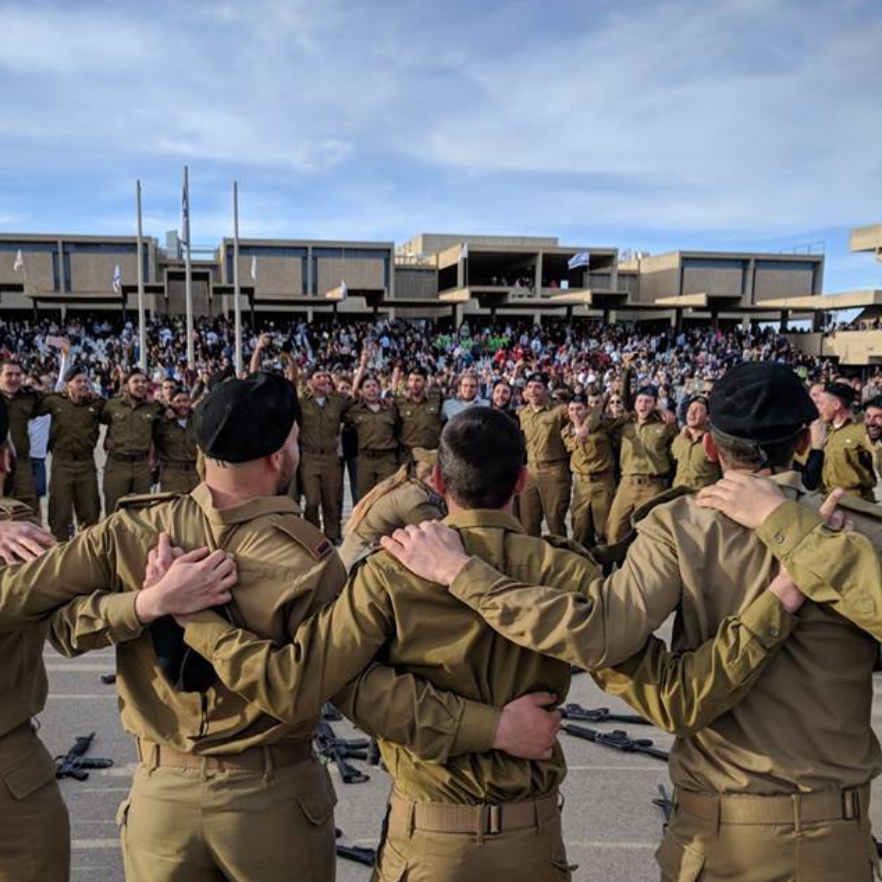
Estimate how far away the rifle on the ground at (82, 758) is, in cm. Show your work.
Endpoints: (59, 780), (106, 757)
Real size: about 27.8 cm
Size in the image = sqrt((106 - 59)^2 + (780 - 757)^2) = 52 px
Focal length: about 890 px
Distance from the camera = focal length * real size / size in the image = 890 * 27.8 / 52 = 475.8 cm
